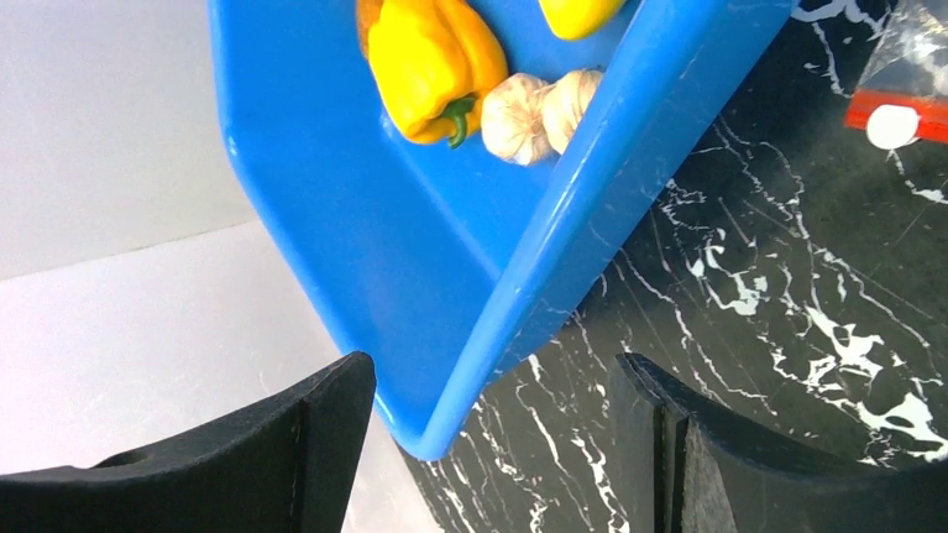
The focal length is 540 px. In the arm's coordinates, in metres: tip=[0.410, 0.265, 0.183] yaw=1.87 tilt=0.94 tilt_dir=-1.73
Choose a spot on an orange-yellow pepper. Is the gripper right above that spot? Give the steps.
Orange-yellow pepper: at (433, 52)
Going straight down, the gripper lands at: (775, 228)
Error right in the image ≈ -0.178 m
Error up in the image ≈ 0.065 m
Image right, in the arm's axes = (cos(yaw), sin(yaw)) = (cos(1.87), sin(1.87)) = (-0.295, 0.956)
Image up, in the arm's axes = (-sin(yaw), cos(yaw)) = (-0.956, -0.295)
Move = error right * image right + error up * image up = -0.178 * (-0.295, 0.956) + 0.065 * (-0.956, -0.295) = (-0.010, -0.189) m
Target = tip + move = (0.410, 0.265) + (-0.010, -0.189) = (0.400, 0.076) m
Length of the move = sqrt((-0.010)^2 + (-0.189)^2) = 0.189 m
Lined up (within 0.02 m)? 0.189 >= 0.02, so no
